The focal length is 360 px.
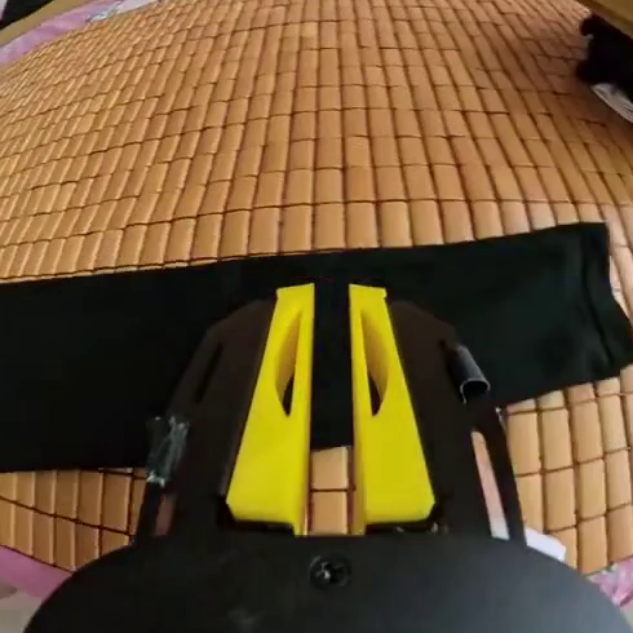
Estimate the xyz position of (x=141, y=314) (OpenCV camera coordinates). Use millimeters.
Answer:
(-135, 0, 262)

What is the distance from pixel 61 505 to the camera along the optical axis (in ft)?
0.73

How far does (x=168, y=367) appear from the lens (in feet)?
0.81

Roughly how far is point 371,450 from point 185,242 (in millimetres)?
260

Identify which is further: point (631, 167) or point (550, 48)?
point (550, 48)

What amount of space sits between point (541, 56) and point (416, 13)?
18.1 centimetres

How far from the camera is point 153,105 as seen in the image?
0.36 m

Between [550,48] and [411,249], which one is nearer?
[411,249]

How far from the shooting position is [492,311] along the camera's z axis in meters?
0.23

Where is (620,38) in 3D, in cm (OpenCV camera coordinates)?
(33.3, -30.0, 23.2)

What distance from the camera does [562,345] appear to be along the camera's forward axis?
0.22m

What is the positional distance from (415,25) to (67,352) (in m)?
0.54

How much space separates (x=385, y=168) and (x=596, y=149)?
0.745 ft

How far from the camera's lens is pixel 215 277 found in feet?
0.87

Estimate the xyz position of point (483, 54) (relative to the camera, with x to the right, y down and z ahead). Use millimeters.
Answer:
(199, -311, 335)

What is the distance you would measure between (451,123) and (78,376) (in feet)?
1.29

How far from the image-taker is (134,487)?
22.5 cm

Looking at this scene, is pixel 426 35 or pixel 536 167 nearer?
pixel 536 167

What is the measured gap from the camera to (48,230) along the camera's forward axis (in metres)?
0.31

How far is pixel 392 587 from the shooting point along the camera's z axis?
4.4 cm

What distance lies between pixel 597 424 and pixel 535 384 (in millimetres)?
58
